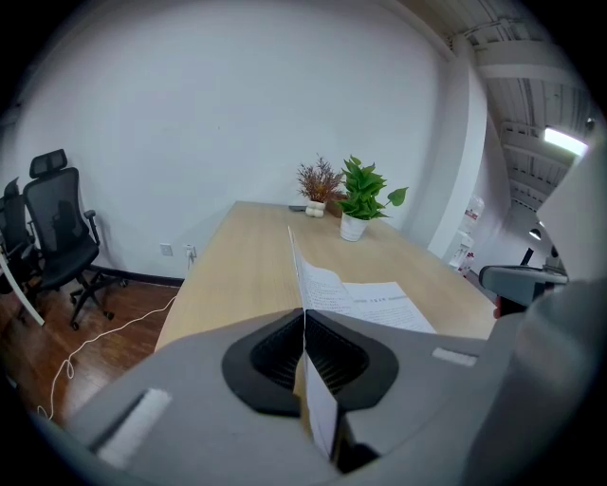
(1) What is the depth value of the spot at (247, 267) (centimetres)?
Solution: 30.8 centimetres, roughly.
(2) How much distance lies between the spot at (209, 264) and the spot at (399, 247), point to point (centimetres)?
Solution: They're about 72.3 centimetres apart.
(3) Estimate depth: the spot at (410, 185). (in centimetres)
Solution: I'd estimate 97.6 centimetres.
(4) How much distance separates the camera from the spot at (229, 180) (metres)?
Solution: 0.704 metres, roughly.
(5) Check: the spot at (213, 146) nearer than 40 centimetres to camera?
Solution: No
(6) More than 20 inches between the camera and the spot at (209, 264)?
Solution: No
